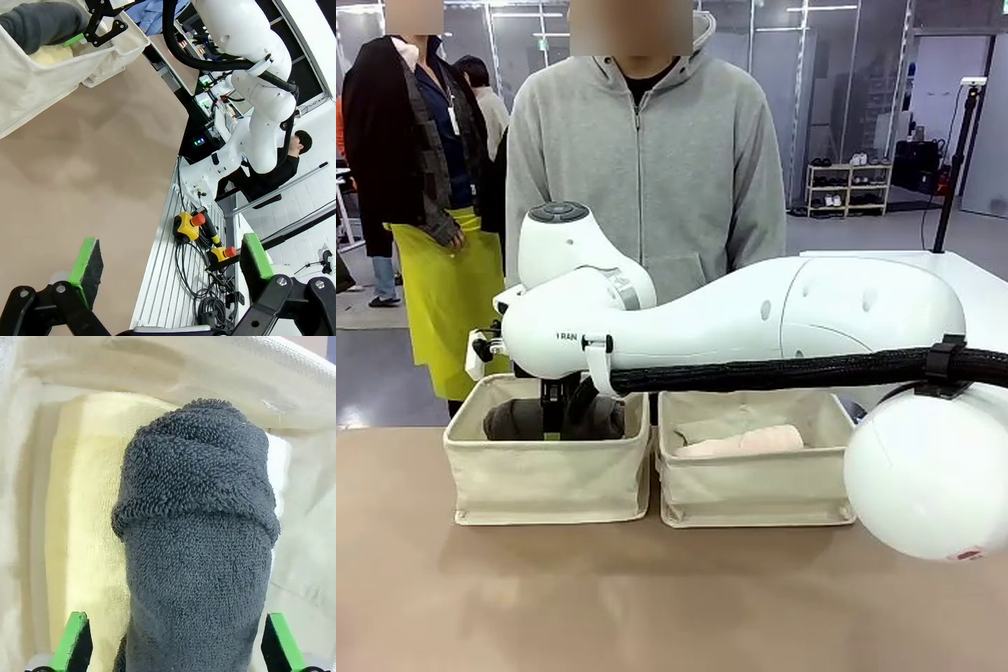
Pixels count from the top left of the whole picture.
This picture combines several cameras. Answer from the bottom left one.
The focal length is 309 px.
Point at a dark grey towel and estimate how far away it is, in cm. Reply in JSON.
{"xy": [194, 590], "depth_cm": 11.7}
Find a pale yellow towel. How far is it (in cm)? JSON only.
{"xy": [84, 504], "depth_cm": 16.4}
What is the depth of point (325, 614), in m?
0.213
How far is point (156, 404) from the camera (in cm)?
16.6
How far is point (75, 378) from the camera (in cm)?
18.8
